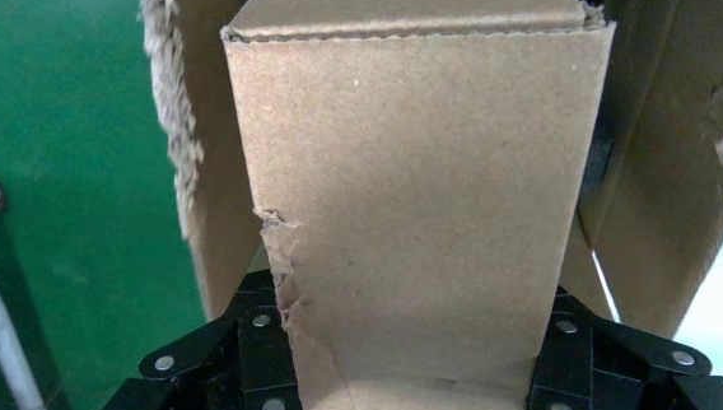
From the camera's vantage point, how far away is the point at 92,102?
1.19m

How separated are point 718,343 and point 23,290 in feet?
5.38

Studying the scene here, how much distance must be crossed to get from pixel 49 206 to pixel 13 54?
376mm

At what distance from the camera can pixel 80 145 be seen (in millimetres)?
1249

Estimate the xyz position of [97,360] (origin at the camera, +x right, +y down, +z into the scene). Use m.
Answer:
(-0.803, 0.474, 1.619)

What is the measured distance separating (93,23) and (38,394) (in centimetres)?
116.5

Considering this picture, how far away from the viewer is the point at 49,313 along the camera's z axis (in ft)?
5.08

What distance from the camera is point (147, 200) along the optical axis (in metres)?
1.30

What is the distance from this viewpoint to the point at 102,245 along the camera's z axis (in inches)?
54.55

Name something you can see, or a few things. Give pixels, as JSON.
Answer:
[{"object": "small cardboard box", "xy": [411, 185]}]

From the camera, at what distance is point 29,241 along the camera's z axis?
55.74 inches

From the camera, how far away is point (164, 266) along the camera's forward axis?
1389 mm

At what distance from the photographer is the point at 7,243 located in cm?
143.1

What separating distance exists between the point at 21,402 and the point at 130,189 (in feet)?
2.72

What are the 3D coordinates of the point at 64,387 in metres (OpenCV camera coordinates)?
(-0.962, 0.590, 1.711)
